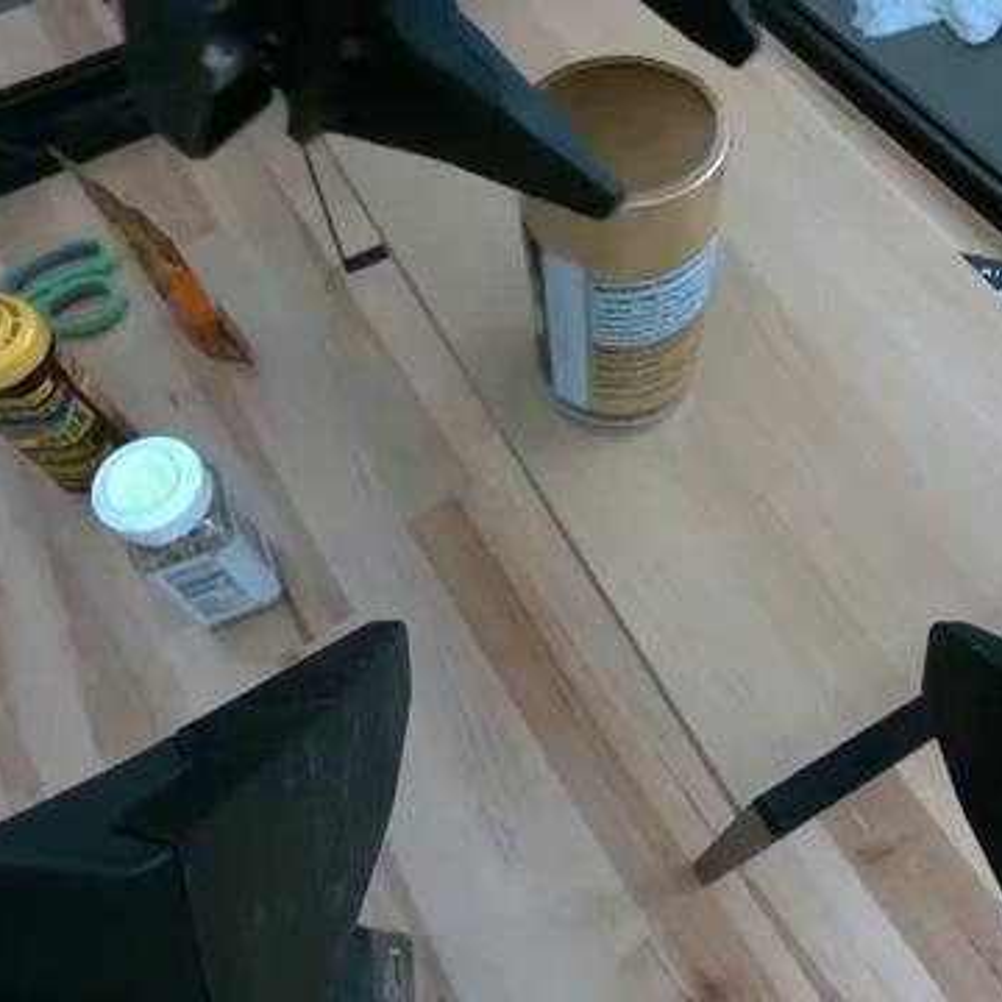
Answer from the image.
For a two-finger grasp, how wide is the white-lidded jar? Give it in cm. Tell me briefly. About 4.5 cm.
